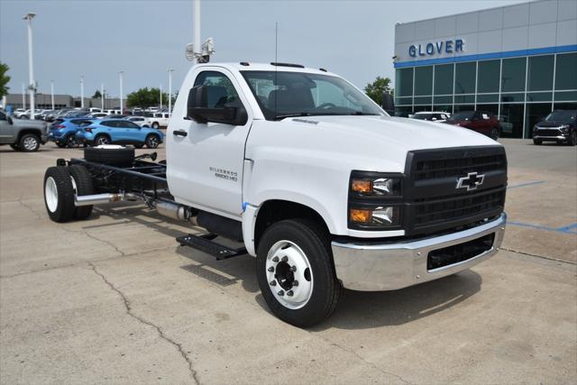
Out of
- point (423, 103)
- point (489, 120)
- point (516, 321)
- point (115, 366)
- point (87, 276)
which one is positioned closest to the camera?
point (115, 366)

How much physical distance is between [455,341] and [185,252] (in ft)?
11.9

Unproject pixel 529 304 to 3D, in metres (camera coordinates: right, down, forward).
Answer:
(2.21, 1.02, 4.94)

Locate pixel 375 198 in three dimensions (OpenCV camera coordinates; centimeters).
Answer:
(61, 4, 378)

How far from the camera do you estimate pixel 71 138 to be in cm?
2722

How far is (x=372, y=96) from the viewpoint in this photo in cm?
5997

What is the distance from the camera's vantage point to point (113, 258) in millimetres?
6406

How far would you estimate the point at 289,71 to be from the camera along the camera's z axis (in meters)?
5.45

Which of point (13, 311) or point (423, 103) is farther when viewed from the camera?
point (423, 103)

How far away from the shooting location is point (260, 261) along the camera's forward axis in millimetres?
4551

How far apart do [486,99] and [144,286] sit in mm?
35113

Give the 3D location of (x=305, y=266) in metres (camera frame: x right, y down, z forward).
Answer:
(0.13, 0.57, 4.17)

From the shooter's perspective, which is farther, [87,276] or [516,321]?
[87,276]

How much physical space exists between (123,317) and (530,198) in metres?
8.69

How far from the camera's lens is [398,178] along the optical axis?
3.78 metres

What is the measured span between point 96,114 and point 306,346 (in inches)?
1759

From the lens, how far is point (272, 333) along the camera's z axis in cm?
427

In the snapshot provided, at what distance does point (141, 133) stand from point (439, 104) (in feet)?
73.9

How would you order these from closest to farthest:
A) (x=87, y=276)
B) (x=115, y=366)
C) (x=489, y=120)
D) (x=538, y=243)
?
(x=115, y=366) → (x=87, y=276) → (x=538, y=243) → (x=489, y=120)

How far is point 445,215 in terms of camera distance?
4141mm

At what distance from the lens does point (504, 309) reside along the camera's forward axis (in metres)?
4.80

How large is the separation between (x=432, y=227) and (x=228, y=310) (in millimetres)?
1908
